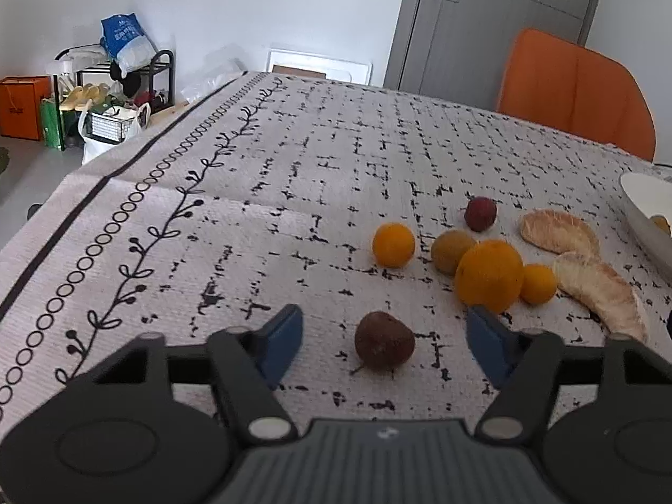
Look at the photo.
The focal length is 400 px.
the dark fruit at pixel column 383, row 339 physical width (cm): 2.5
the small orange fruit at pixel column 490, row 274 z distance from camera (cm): 19.3
